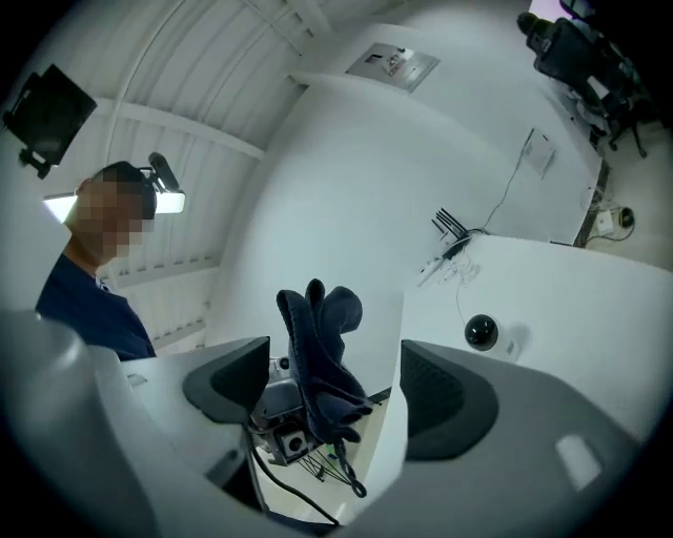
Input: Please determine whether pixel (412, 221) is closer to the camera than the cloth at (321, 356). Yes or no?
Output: No.
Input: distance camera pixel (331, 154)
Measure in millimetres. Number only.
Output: 1167
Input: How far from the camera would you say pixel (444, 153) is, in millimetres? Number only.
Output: 834
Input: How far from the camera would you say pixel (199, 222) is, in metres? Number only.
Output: 1.522
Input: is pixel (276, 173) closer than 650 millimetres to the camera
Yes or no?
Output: No.
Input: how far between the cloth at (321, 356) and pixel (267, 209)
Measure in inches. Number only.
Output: 67.3
